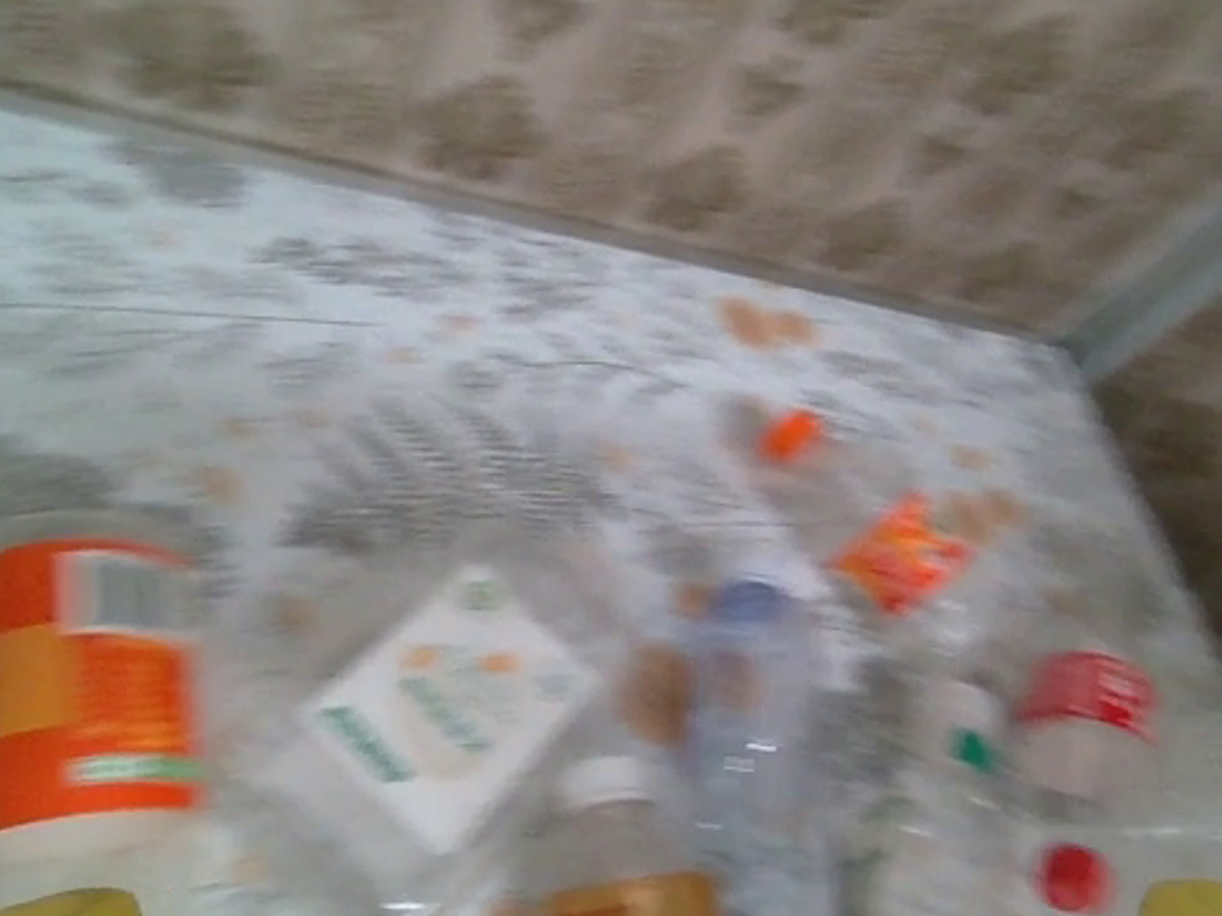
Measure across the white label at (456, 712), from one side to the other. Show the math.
Real size ≈ 6.2 cm
Edge pixels: (385, 638), (520, 778)
Size in the image = sqrt((520 - 385)^2 + (778 - 638)^2) = 194 px
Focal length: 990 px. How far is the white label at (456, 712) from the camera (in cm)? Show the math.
Depth = focal length * real size / size in the image = 990 * 6.2 / 194 = 31.6 cm
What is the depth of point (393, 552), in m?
0.39
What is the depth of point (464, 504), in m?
0.42
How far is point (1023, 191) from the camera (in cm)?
66.6
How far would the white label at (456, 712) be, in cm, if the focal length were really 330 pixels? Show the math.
Depth = focal length * real size / size in the image = 330 * 6.2 / 194 = 10.5 cm
